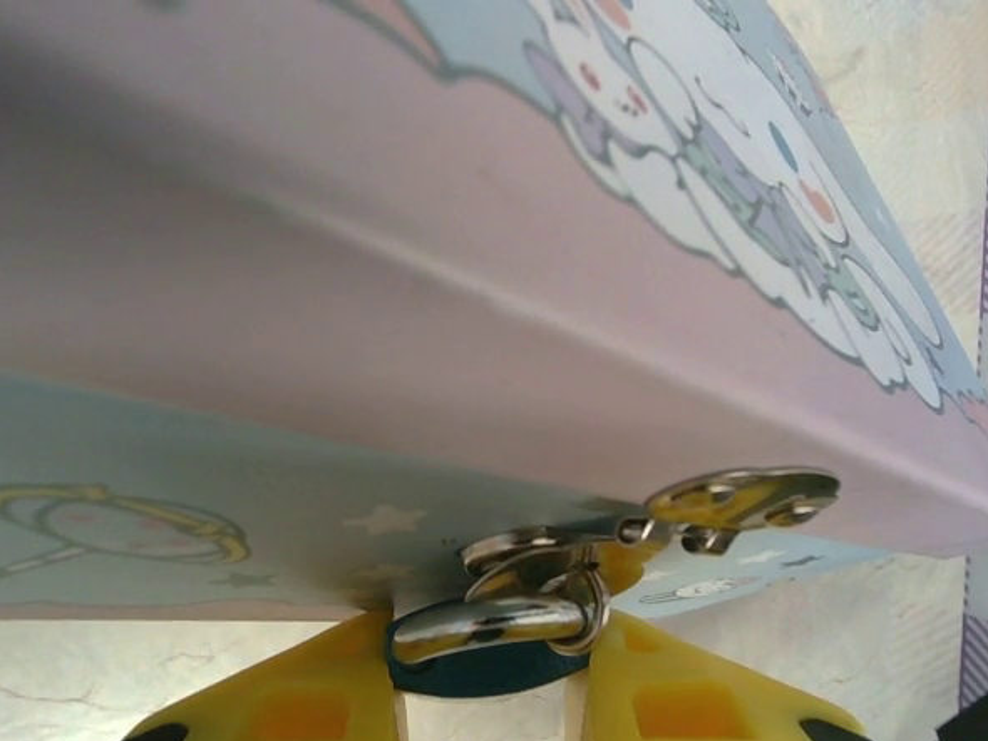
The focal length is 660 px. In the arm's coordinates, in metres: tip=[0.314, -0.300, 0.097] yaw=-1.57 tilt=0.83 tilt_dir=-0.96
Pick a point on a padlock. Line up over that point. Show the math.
Padlock: pixel (466, 671)
Spot straight below the gripper: (262, 555)
Gap right in the picture: about -0.013 m (measured parallel to the ground, though from here the point appears right of the landing spot)
Gap up in the picture: about 0.004 m
Picture right, in the arm's axes = (cos(yaw), sin(yaw)) = (cos(-1.57), sin(-1.57)) = (0.001, -1.000)
Picture up, in the arm's axes = (-sin(yaw), cos(yaw)) = (1.000, 0.001)
Move = gap right * picture right + gap up * picture up = -0.013 * (0.001, -1.000) + 0.004 * (1.000, 0.001) = (0.004, 0.013) m
Target = tip + move = (0.314, -0.300) + (0.004, 0.013) = (0.318, -0.287) m
Length of the move = sqrt(0.004^2 + 0.013^2) = 0.014 m
Lined up before the move (within 0.02 m)? 0.014 < 0.02, so yes
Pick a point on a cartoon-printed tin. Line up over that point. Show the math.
Cartoon-printed tin: pixel (461, 251)
Spot straight below the gripper: (262, 555)
Gap right in the picture: about -0.038 m (measured parallel to the ground, though from here the point appears right of the landing spot)
Gap up in the picture: about 0.045 m
Picture right, in the arm's axes = (cos(yaw), sin(yaw)) = (cos(-1.57), sin(-1.57)) = (0.001, -1.000)
Picture up, in the arm's axes = (-sin(yaw), cos(yaw)) = (1.000, 0.001)
Move = gap right * picture right + gap up * picture up = -0.038 * (0.001, -1.000) + 0.045 * (1.000, 0.001) = (0.045, 0.038) m
Target = tip + move = (0.314, -0.300) + (0.045, 0.038) = (0.359, -0.262) m
Length of the move = sqrt(0.045^2 + 0.038^2) = 0.059 m
Lined up before the move (within 0.02 m)? 0.059 >= 0.02, so no
